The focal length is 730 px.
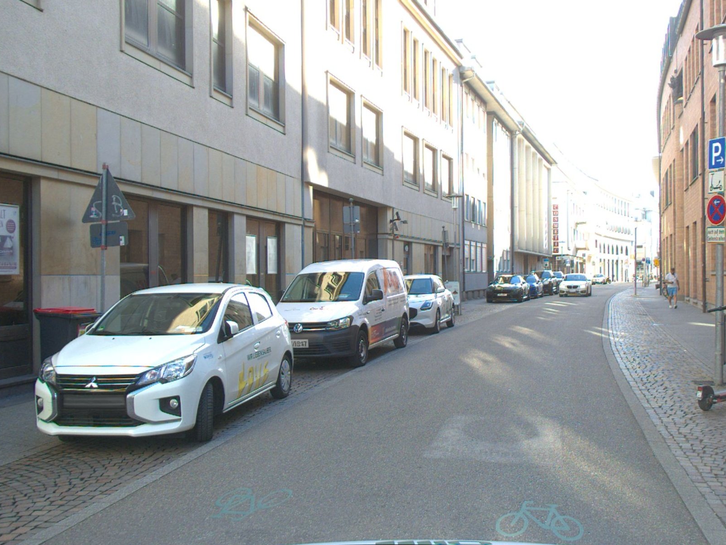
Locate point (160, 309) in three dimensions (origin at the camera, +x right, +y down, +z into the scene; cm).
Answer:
(-249, 43, 914)

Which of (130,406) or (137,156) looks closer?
(130,406)

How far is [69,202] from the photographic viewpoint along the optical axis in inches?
418

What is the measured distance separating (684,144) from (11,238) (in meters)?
32.6

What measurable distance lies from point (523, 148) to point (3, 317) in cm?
5233

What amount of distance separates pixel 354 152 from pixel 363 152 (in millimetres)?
705

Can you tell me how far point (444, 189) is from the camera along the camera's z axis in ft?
117

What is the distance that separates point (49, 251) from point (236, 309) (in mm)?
3118

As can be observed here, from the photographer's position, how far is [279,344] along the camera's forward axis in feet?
30.4

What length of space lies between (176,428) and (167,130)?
7.60m

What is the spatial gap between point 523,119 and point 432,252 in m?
31.7

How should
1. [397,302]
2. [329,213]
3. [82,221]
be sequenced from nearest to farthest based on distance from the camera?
[82,221]
[397,302]
[329,213]

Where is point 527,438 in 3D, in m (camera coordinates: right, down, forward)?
(1.56, 1.49, 6.87)

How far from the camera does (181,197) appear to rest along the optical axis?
535 inches

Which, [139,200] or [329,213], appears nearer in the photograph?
[139,200]

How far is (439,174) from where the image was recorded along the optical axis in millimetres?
34678

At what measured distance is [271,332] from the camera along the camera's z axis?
9010 mm

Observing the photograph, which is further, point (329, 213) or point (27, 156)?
point (329, 213)

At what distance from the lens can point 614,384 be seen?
995 cm

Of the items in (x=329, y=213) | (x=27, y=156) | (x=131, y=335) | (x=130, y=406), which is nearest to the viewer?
(x=130, y=406)

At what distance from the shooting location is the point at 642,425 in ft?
24.4

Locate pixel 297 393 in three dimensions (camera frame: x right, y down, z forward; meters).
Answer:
(-0.90, 1.57, 10.08)

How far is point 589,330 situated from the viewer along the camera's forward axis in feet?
60.3
